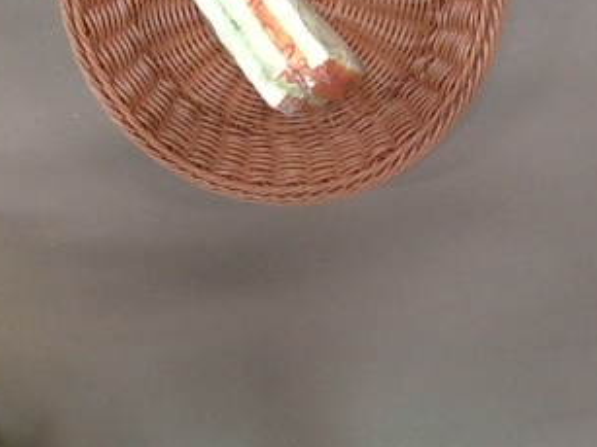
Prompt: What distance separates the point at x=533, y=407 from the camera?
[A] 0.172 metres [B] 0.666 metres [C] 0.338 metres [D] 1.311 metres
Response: B

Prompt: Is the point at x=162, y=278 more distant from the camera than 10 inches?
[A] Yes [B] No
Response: A

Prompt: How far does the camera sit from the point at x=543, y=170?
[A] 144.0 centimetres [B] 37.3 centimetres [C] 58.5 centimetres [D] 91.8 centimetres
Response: C

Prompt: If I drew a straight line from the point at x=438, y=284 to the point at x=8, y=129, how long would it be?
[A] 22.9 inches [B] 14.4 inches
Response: B

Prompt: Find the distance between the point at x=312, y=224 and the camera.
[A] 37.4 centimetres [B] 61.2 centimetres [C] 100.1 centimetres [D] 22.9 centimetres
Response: B

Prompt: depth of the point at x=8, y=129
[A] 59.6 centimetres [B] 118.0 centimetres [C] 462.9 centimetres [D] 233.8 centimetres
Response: A

